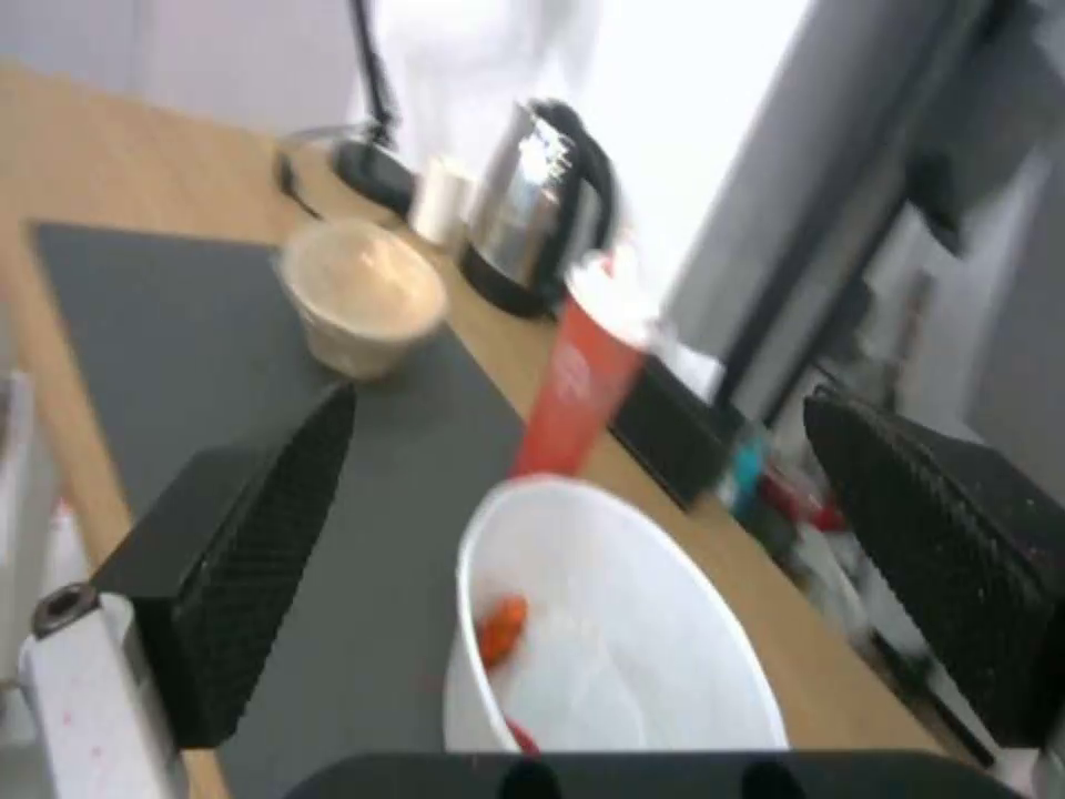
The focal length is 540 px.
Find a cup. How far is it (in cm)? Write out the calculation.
Pixel: (608, 323)
Opposite edges: (549, 361), (631, 384)
Size in the image = √((631 - 549)² + (384 - 361)²) = 85 px
Physical size ≈ 7.5 cm
Distance from the camera = focal length · physical size / size in the image = 540 · 7.5 / 85 = 47.6 cm
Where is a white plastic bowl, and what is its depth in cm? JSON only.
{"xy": [630, 658], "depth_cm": 43.7}
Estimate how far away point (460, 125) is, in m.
1.055
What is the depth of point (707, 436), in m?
0.672
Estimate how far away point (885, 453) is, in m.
0.093
